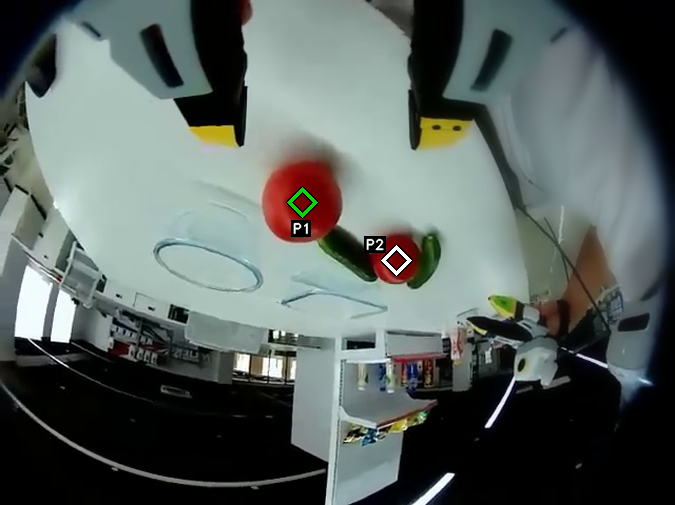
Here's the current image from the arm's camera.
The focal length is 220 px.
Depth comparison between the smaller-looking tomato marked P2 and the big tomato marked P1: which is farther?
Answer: the smaller-looking tomato
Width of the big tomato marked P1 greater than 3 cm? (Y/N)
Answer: Y
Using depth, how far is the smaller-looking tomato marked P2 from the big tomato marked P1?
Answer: about 16.5 cm
